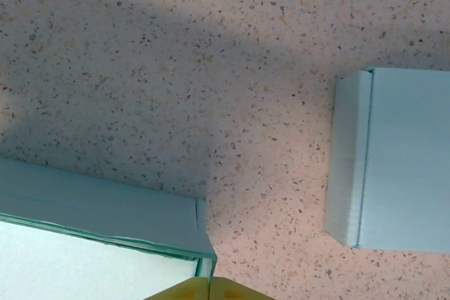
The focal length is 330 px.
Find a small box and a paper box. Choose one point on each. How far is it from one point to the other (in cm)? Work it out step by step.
Small box: at (398, 178), depth ≈ 18.0 cm
Paper box: at (43, 245), depth ≈ 11.9 cm
Difference across the image ≈ 17.0 cm
Depth difference = 18.0 - 11.9 = 6.1 cm
Distance = sqrt(difference across the image^2 + depth difference^2) = sqrt(17.0^2 + 6.1^2) = 18.1 cm
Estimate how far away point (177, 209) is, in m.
0.181
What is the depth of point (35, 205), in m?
0.133
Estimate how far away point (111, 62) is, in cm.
21.8
